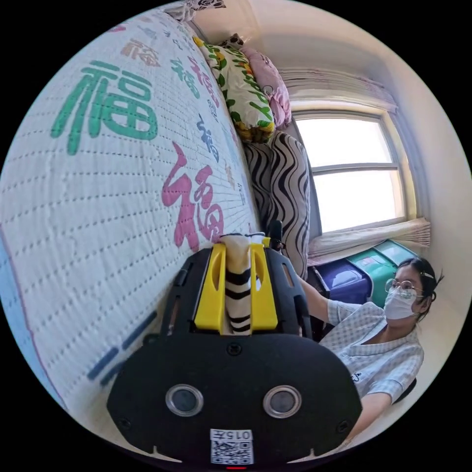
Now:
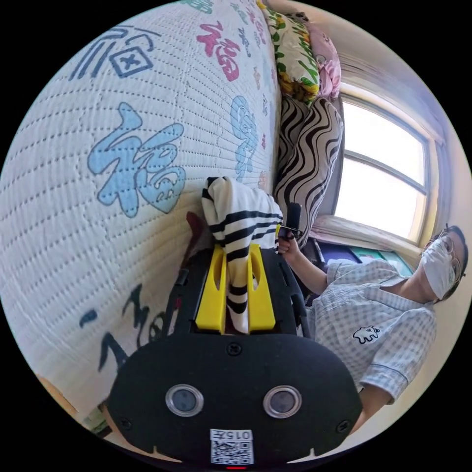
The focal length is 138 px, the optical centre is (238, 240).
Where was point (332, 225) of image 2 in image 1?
[324, 245]
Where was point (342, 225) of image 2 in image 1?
[333, 241]
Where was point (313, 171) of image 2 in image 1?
[295, 216]
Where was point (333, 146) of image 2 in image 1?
[304, 180]
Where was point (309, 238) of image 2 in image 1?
[308, 268]
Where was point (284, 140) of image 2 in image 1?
[258, 190]
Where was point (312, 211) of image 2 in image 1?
[304, 249]
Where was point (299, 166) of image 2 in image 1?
[281, 218]
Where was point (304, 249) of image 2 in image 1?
[307, 281]
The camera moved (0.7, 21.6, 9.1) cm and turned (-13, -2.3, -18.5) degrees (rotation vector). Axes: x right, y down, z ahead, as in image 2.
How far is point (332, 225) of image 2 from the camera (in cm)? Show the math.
Same point in image 1: (324, 245)
Lens distortion: too large to triangulate
Depth ~ 119.0 cm
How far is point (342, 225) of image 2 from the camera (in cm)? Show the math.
Same point in image 1: (333, 241)
Lens distortion: too large to triangulate
Depth ~ 116.3 cm
